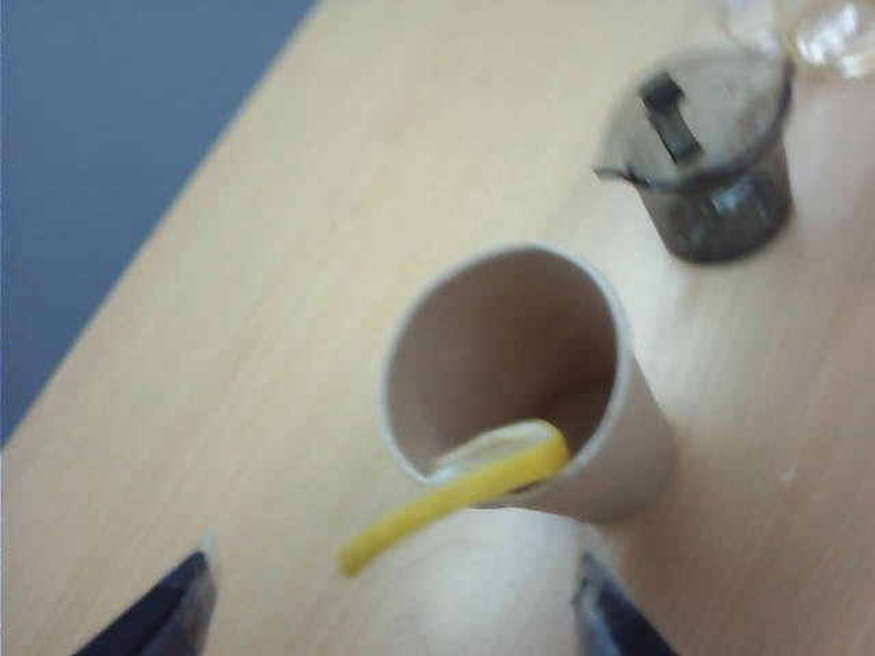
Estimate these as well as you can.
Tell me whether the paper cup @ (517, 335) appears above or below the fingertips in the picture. The paper cup @ (517, 335) appears above the fingertips in the picture.
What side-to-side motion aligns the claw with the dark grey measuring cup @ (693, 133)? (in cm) In the left-right direction, the dark grey measuring cup @ (693, 133) is displaced from the claw by 10.3 centimeters to the right.
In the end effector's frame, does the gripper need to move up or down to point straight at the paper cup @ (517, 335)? To aim directly at the paper cup @ (517, 335), the end effector must shift, in its own frame, down.
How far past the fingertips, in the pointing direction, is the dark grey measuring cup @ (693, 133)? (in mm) Looking down the gripper's axis, the fingertips are behind the dark grey measuring cup @ (693, 133) by 186 millimeters.
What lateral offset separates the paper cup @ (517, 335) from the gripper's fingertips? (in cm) The lateral offset of the paper cup @ (517, 335) from the gripper fingertips is 3.1 centimeters to the right.
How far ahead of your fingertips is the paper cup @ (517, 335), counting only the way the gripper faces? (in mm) In the gripper's forward direction, the gap from the tips to the paper cup @ (517, 335) measures 120 millimeters.
